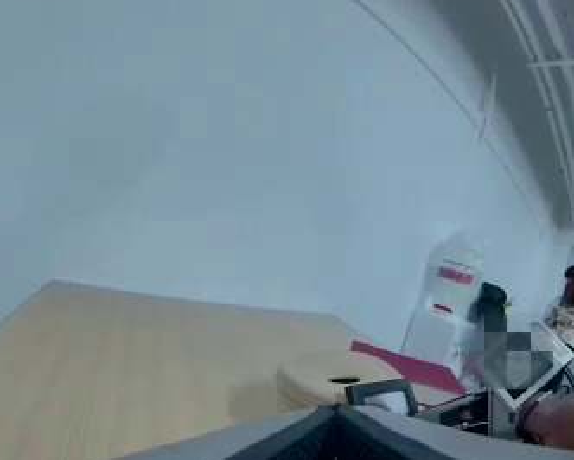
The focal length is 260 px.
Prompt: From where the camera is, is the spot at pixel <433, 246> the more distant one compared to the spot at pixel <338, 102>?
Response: Yes

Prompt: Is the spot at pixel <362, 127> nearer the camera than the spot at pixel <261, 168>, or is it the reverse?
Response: The spot at pixel <261, 168>

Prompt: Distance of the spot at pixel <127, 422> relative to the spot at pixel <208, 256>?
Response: 60.0 centimeters

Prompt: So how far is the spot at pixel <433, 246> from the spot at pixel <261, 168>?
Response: 107.0 centimeters

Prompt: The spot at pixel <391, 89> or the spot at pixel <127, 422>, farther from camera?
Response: The spot at pixel <391, 89>

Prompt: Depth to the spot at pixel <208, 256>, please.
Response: 82.5 centimeters

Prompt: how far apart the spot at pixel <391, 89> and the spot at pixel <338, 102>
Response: 35.4 centimeters

